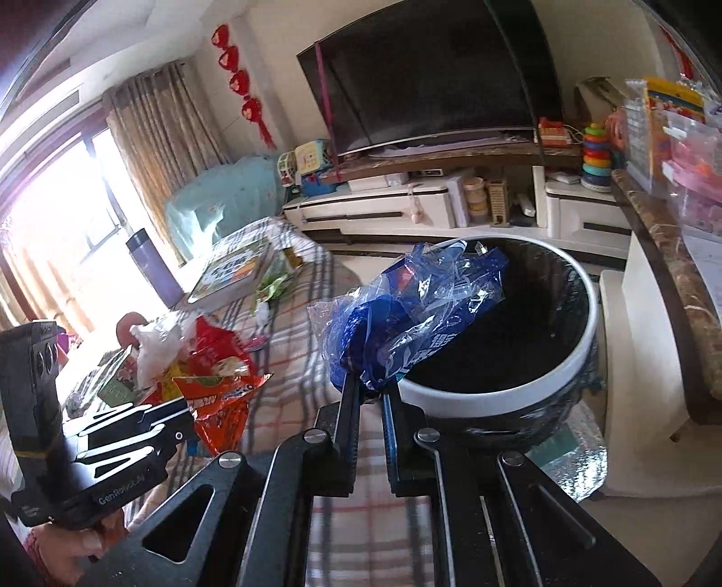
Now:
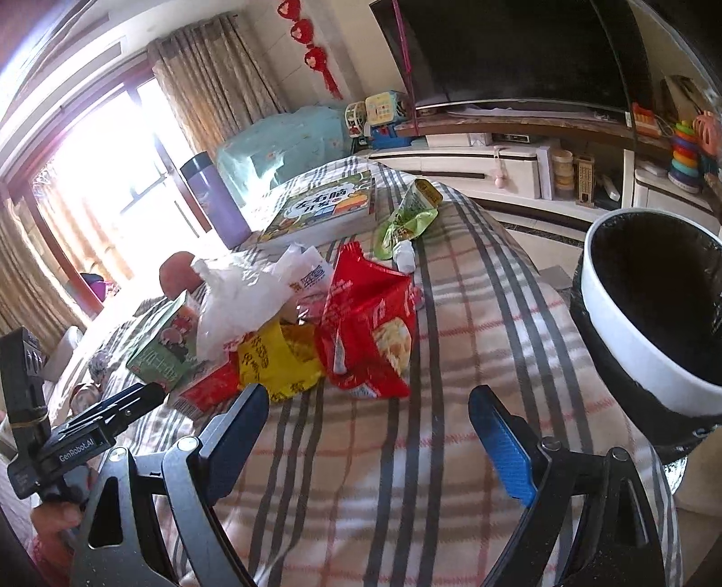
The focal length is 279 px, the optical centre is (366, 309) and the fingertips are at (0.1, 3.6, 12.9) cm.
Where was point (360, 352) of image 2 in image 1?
[202, 379]
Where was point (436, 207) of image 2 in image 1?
[295, 269]
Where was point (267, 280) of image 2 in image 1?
[172, 338]
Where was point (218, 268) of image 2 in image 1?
[146, 331]
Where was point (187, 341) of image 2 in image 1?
[133, 377]
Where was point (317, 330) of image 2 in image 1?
[193, 366]
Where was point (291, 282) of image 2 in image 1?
[189, 339]
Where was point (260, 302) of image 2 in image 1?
[169, 351]
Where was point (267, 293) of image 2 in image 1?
[172, 346]
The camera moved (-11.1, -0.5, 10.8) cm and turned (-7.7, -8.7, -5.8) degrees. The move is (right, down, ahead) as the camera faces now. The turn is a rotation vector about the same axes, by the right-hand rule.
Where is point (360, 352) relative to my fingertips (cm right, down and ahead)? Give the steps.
Same point in image 1: (202, 379)
Lens distortion: too large to triangulate
Depth by eye ≈ 12.6 cm
Right of the camera = (x − centre x) × depth / focal length = (360 − 366) × 12.6 / 279 = -0.3 cm
Down from the camera = (y − centre y) × depth / focal length = (352 − 309) × 12.6 / 279 = 1.9 cm
Offset = (right, down, depth) − fingertips = (-0.3, 1.9, 12.6) − (0.1, 3.6, 12.9) = (-0.4, -1.7, -0.3) cm
Between the fingers? maybe
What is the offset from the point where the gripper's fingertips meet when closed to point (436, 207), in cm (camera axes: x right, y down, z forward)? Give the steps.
Same point in image 1: (295, 269)
Lens distortion: too large to triangulate
Depth by eye ≈ 28.1 cm
Right of the camera ≈ 7.6 cm
Down from the camera ≈ -11.2 cm
Offset = (right, down, depth) − fingertips = (7.6, -11.2, 28.1) − (0.1, 3.6, 12.9) = (7.5, -14.8, 15.2) cm
Between the fingers? no
